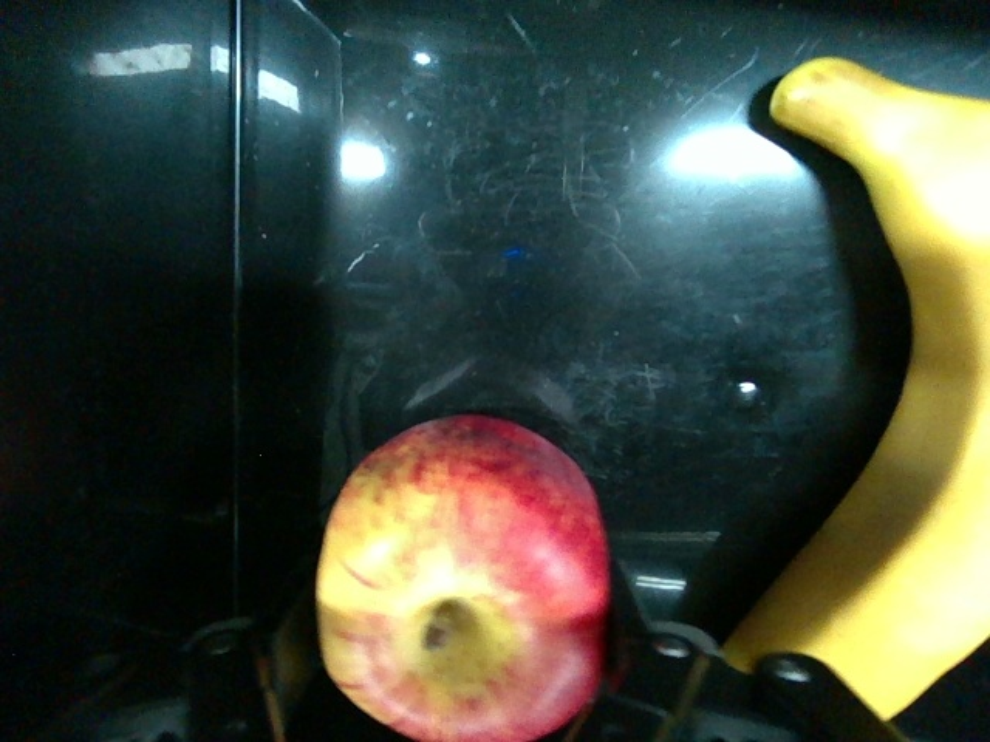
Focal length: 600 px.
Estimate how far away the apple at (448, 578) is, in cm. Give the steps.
Actual size ≈ 6.0 cm
Opposite edges: (317, 578), (608, 578)
Size in pixels = 608 − 317 = 291 px
Depth = focal length × actual size / size in pixels = 600 × 6.0 / 291 = 12.4 cm
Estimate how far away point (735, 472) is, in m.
0.17
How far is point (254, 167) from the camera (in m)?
0.16
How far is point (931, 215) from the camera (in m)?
0.13
